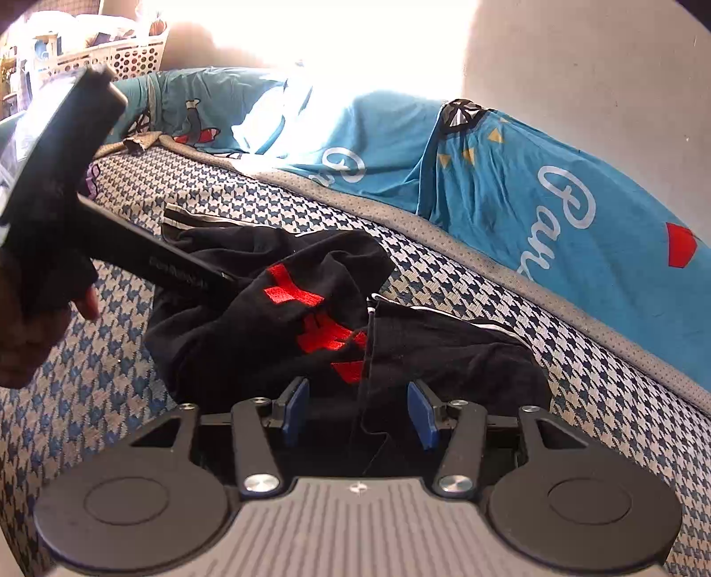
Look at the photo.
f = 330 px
i need the depth for the surface at [112, 409]
(in centimetres)
=> approximately 18.2 cm
what depth is the surface at [235, 57] at
(in centimetres)
=> approximately 53.7 cm
What's the distance to the surface at [110, 280] from the camera position? (in centimetres)
=> approximately 27.4 cm
distance camera the surface at [99, 416]
(in centimetres)
=> approximately 17.5 cm
what's the real distance the surface at [235, 57] to the surface at [112, 409]
(in centimetres)
=> approximately 72.6 cm
What's the distance from my viewpoint to the surface at [286, 198]? (in centimetres)
=> approximately 42.9 cm
Depth to the surface at [396, 174], please. (in centimetres)
=> approximately 40.5 cm
